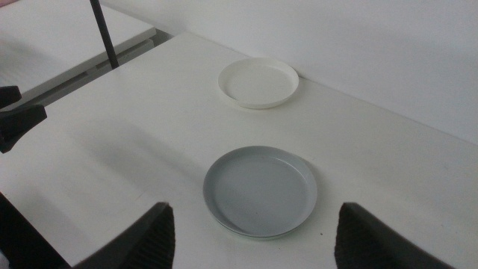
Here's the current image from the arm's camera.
Planning a pinch grasp on the grey bowl at (260, 190): how wide is it in m? A rough figure will do. Tell me briefly.
Answer:
My estimate is 0.18 m.
the depth at the white bowl at (258, 83) in m? A rough figure will do. Tell me briefly.
Answer:
Close to 0.77 m.
For the log: distance between the white bowl at (258, 83) and the grey bowl at (260, 190) in m? A rough figure will do. Tell me briefly.
Answer:
Roughly 0.30 m in a straight line.
